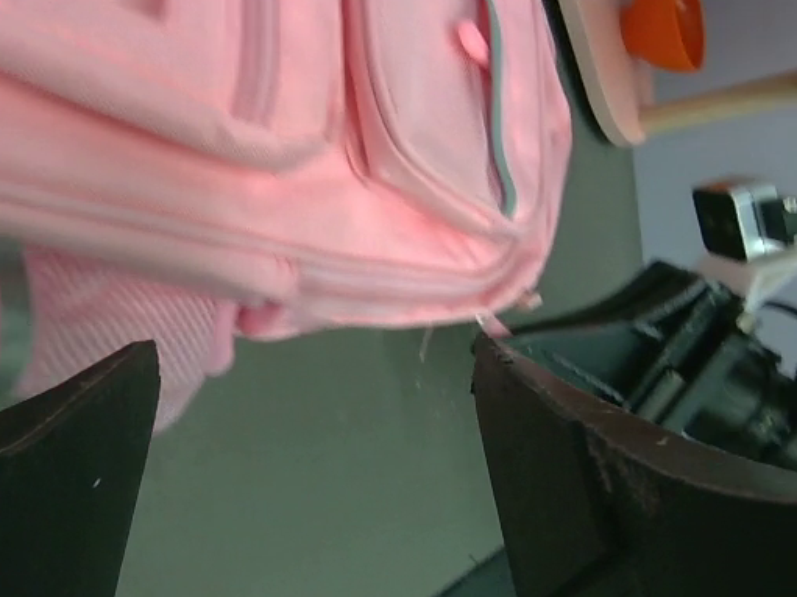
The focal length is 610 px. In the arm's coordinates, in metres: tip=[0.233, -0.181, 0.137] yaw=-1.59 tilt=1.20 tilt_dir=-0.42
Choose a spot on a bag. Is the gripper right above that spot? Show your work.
Bag: pixel (270, 89)
Going straight down, the gripper lands at: (91, 363)
Gap right in the image ~ -0.005 m, ignoring height (the point only appears right of the landing spot because of the viewpoint)
Gap up in the image ~ 0.073 m
Image right, in the arm's axes = (cos(yaw), sin(yaw)) = (cos(-1.59), sin(-1.59)) = (-0.019, -1.000)
Image up, in the arm's axes = (-sin(yaw), cos(yaw)) = (1.000, -0.019)
Move = gap right * image right + gap up * image up = -0.005 * (-0.019, -1.000) + 0.073 * (1.000, -0.019) = (0.073, 0.004) m
New position = tip + move = (0.233, -0.181) + (0.073, 0.004) = (0.306, -0.177) m
Length of the move = sqrt(0.073**2 + 0.004**2) = 0.073 m
Lined up (within 0.02 m)? 0.073 >= 0.02, so no
